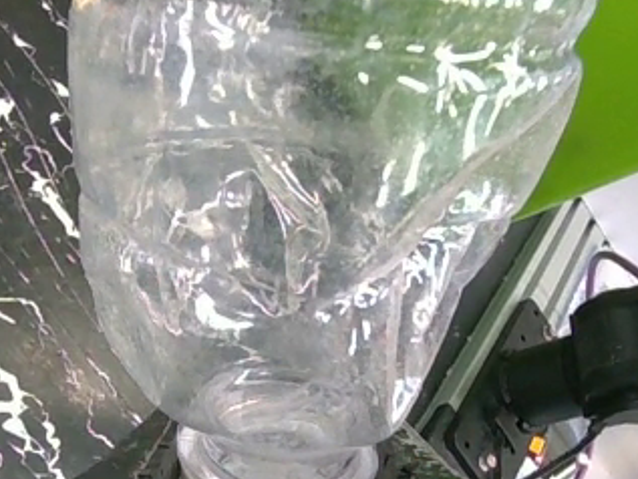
From the viewpoint of this photo, the spot at pixel x=471, y=137 is 9 centimeters away.
From the viewpoint of this photo, the spot at pixel x=590, y=125 is 56 centimeters away.
From the viewpoint of this photo, the spot at pixel x=101, y=222 is 10 centimeters away.
From the viewpoint of this photo, the spot at pixel x=224, y=208 is 9 centimeters away.
From the viewpoint of this photo, the spot at pixel x=17, y=433 is 35 centimeters away.
From the viewpoint of this photo, the spot at pixel x=310, y=351 is 10 centimeters away.
The distance separating the spot at pixel x=471, y=137 and the spot at pixel x=590, y=125 is roughly 50 centimeters.
The straight-line distance between the spot at pixel x=310, y=351 and the spot at pixel x=17, y=433 is 30 centimeters.
